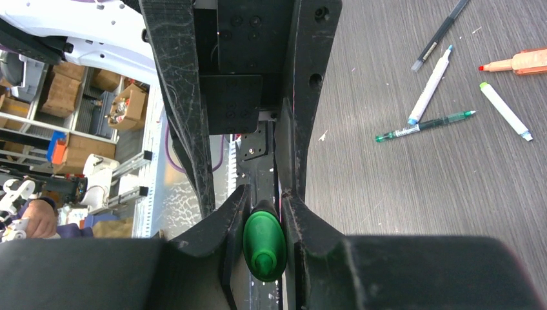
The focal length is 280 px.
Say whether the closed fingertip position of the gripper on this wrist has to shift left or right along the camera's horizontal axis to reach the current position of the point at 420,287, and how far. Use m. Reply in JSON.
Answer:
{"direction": "right", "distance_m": 0.019}

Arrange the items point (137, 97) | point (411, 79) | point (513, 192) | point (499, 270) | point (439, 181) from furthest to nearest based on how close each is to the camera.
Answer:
1. point (137, 97)
2. point (411, 79)
3. point (439, 181)
4. point (513, 192)
5. point (499, 270)

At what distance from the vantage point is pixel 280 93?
0.172 m

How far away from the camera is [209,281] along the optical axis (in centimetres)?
6.2

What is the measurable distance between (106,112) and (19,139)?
1.010 metres

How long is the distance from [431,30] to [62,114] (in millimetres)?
4064

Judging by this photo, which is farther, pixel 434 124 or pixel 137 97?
pixel 137 97

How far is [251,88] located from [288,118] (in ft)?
0.115

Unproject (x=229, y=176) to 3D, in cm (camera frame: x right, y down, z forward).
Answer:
(-8.7, 3.9, 60.9)

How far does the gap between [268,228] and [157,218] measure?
75.6cm

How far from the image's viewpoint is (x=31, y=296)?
0.030 m

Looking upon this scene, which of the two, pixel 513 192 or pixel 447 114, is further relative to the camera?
pixel 447 114

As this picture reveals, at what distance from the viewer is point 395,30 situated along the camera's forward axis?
16.82 inches

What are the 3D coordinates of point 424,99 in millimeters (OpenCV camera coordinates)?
(204, -79, 367)

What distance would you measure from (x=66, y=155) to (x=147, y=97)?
116.6 cm

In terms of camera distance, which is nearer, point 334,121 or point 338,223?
point 338,223

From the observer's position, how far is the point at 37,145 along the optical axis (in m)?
3.475

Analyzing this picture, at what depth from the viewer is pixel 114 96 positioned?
3.675 metres

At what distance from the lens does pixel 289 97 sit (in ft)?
0.490

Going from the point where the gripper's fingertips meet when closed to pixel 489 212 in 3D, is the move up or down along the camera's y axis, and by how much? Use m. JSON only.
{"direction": "down", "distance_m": 0.041}

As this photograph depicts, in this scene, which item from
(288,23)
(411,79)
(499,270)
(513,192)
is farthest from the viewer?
(411,79)

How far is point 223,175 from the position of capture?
624 mm

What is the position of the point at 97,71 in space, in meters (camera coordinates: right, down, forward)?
(-2.253, -1.138, 3.613)

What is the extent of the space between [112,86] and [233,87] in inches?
167.27

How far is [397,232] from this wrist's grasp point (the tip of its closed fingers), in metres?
0.280

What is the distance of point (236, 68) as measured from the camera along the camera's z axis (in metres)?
0.159

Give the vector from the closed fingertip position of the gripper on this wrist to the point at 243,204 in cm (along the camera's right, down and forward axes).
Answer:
(-0.9, 0.2, -2.5)
